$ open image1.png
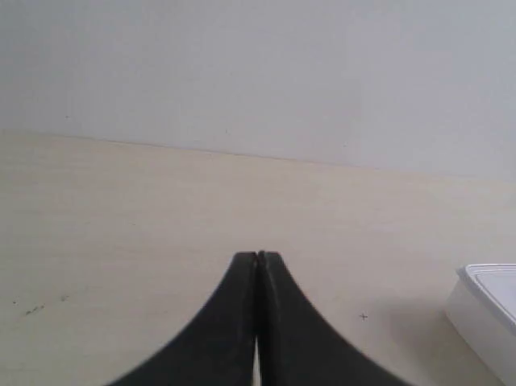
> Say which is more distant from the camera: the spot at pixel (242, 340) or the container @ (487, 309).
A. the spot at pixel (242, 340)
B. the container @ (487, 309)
B
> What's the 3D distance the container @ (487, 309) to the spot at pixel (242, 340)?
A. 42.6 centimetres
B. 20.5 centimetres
A
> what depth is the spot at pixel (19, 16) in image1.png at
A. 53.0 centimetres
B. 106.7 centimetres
A
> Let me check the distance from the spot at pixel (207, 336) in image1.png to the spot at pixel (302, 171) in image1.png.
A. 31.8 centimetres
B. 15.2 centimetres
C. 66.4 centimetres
C
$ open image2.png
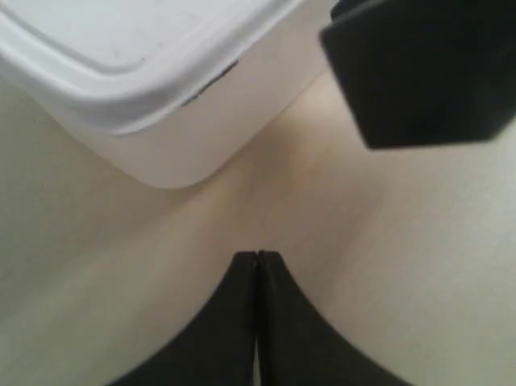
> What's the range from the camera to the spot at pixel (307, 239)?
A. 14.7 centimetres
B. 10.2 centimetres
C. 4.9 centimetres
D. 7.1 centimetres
A
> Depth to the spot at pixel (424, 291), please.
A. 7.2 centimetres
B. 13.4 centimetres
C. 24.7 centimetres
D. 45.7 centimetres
B
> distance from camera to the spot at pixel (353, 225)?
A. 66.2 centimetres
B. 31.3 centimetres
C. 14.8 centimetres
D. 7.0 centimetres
C
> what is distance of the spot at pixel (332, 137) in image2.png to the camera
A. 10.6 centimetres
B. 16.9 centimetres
B
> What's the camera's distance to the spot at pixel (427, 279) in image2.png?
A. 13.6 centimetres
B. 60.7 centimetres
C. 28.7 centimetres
A
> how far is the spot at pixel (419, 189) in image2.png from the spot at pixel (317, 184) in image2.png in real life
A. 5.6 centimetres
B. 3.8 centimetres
B
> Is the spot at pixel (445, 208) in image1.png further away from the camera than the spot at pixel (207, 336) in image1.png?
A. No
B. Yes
B
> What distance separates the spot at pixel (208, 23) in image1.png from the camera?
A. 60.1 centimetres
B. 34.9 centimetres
A
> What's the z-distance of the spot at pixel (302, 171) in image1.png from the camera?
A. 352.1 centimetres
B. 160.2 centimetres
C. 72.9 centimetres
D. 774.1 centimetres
C
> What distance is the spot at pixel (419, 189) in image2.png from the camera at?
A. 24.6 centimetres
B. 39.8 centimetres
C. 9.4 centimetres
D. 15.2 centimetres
D
